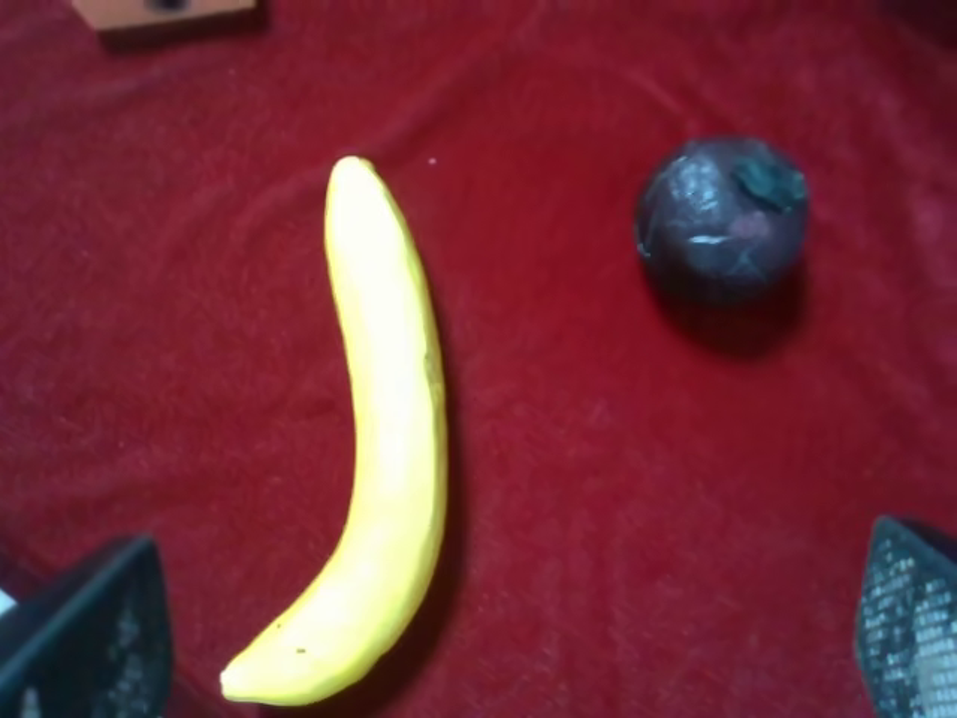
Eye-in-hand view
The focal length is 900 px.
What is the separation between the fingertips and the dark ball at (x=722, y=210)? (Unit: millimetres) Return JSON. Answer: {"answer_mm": 208}
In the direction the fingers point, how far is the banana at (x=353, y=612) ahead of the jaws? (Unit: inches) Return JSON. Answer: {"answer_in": 5.5}
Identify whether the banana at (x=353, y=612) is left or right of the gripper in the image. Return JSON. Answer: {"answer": "left"}
